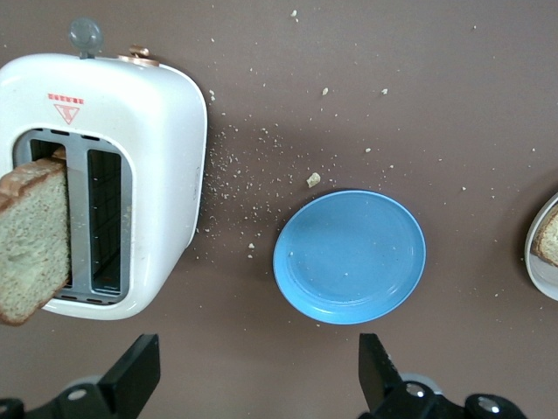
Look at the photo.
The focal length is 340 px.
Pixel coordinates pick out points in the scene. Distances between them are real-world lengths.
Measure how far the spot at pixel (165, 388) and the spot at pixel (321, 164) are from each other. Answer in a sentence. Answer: From the spot at pixel (165, 388) to the spot at pixel (321, 164) it is 0.446 m.
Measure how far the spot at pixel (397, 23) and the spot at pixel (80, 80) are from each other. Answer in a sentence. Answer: From the spot at pixel (397, 23) to the spot at pixel (80, 80) it is 0.314 m.
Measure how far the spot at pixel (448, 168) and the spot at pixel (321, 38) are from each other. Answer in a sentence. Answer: From the spot at pixel (448, 168) to the spot at pixel (321, 38) it is 0.218 m.
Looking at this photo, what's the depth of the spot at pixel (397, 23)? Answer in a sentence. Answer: The z-distance from the camera to the spot at pixel (397, 23) is 0.362 m.
